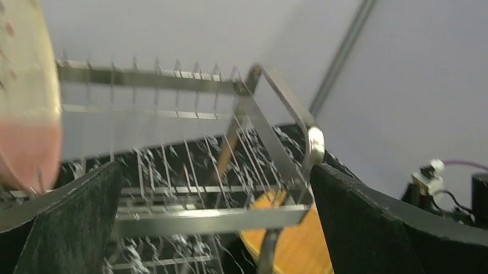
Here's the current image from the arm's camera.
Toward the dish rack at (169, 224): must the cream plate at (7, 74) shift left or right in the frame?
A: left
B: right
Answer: B
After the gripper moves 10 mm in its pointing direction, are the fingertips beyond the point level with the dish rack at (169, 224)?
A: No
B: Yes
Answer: A
